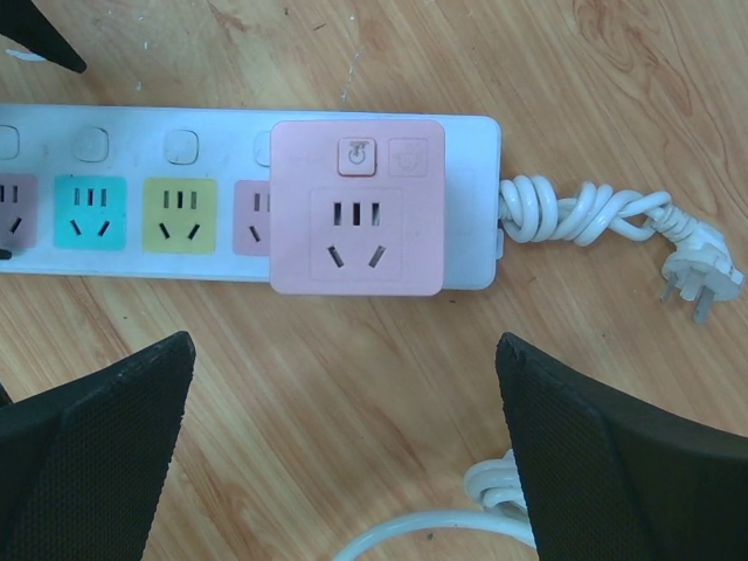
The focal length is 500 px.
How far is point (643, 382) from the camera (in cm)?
25.6
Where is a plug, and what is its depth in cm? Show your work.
Pixel: (700, 271)
Edge pixels: (675, 250), (721, 300)
Size in the image = √((721 − 675)² + (300 − 250)²) = 68 px
Actual size ≈ 3.1 cm
Distance = focal length × actual size / size in the image = 500 × 3.1 / 68 = 22.8 cm
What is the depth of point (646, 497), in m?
0.070
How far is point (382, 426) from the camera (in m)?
0.260
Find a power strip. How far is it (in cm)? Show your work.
Pixel: (46, 180)
Edge pixels: (184, 278), (189, 108)
Size in the image = √((189 − 184)² + (278 − 108)²) = 170 px
Actual size ≈ 7.7 cm
Distance = focal length × actual size / size in the image = 500 × 7.7 / 170 = 22.6 cm
